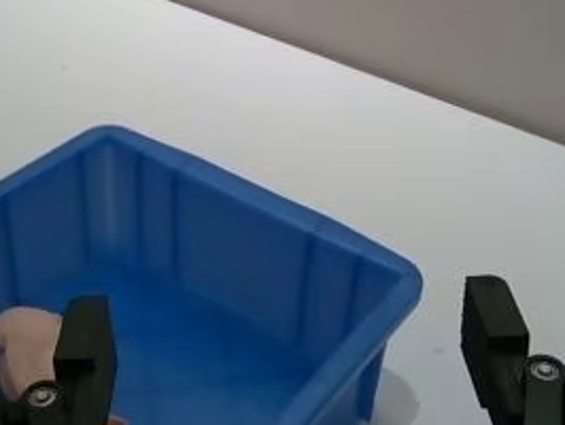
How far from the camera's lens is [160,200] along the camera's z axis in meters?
0.40

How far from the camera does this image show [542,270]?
1.504 ft

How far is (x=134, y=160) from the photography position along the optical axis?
0.40 m

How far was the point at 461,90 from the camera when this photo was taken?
0.59 meters

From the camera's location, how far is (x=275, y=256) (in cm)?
37.6

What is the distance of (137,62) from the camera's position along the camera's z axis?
599 mm

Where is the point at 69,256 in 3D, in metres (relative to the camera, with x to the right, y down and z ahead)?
(-0.104, 0.021, 0.413)

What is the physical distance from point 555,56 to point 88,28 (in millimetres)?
344

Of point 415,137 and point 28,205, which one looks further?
point 415,137

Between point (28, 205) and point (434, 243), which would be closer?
point (28, 205)

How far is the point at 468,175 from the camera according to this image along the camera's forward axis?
52.1 cm

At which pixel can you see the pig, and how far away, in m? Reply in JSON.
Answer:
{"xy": [18, 347], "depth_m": 0.341}

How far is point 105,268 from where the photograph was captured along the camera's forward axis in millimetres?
425

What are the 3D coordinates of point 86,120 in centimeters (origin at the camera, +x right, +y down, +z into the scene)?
(-12.8, -6.1, 54.1)

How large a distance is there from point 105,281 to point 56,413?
10.77 inches

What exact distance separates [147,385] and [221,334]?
4.3cm

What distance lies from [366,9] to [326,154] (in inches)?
5.30

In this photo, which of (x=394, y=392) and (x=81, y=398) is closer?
(x=81, y=398)
